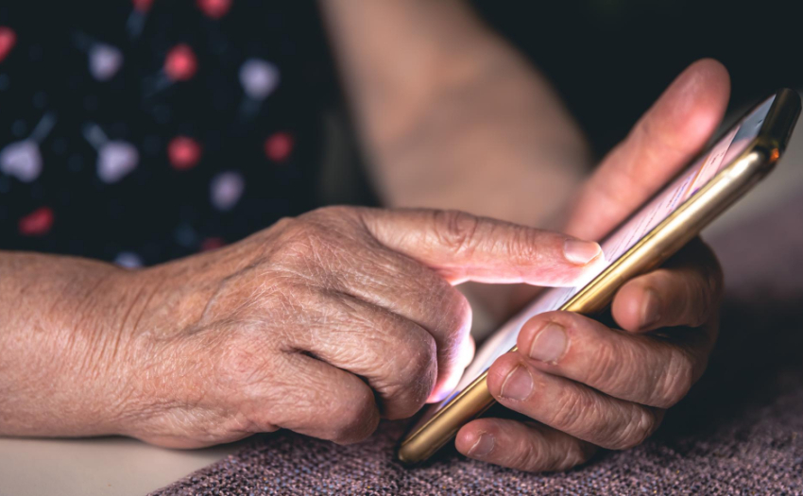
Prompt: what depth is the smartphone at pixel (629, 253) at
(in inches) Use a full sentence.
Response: The smartphone at pixel (629, 253) lies at roughly 8.6 in from the camera.

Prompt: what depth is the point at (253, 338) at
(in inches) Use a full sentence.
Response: The point at (253, 338) lies at roughly 9.0 in from the camera.

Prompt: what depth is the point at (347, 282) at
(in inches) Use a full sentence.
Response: The point at (347, 282) lies at roughly 9.5 in from the camera.

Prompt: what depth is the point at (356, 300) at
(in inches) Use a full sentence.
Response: The point at (356, 300) lies at roughly 9.3 in from the camera.

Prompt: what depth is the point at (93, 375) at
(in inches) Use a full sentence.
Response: The point at (93, 375) lies at roughly 9.7 in from the camera.

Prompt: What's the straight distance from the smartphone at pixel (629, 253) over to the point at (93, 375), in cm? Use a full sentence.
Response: The point at (93, 375) lies at a distance from the smartphone at pixel (629, 253) of about 15.7 cm.

